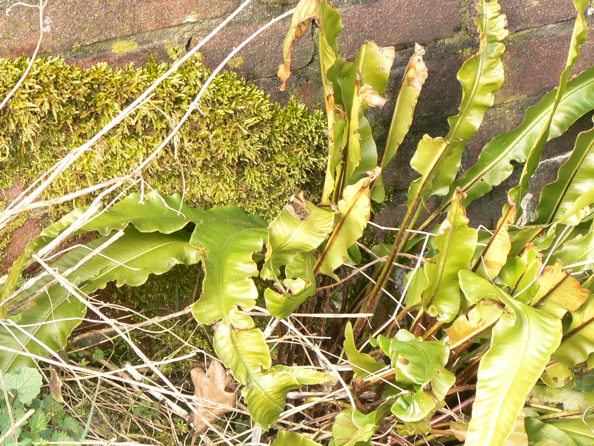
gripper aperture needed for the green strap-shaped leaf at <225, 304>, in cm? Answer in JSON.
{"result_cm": 5.6}
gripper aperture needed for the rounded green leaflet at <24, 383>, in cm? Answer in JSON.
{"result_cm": 3.9}
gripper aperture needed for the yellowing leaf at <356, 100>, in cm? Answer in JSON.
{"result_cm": 4.5}
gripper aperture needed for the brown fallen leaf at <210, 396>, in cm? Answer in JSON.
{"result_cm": 4.8}
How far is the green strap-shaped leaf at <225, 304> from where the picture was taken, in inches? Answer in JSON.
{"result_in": 22.7}
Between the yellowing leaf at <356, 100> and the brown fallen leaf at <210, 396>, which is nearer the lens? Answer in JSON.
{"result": "yellowing leaf"}
